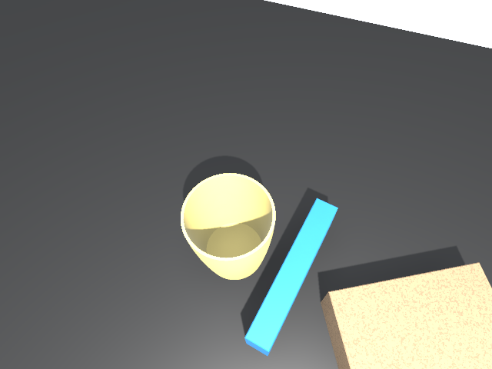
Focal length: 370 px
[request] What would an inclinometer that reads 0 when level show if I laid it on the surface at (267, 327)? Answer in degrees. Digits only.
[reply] 0
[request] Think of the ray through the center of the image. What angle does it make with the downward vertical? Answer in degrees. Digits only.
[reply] 28
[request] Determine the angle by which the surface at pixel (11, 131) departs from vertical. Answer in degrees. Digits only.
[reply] 90
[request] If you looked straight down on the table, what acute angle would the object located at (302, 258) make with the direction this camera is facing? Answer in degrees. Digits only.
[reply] 33
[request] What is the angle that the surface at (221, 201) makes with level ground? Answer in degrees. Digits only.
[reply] 85
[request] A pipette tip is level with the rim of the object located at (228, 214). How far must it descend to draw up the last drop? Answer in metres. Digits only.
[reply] 0.093
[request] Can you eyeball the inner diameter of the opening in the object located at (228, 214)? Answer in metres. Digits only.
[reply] 0.078
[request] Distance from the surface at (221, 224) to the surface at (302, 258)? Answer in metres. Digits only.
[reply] 0.106
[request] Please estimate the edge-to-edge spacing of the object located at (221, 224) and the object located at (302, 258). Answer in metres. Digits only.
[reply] 0.019
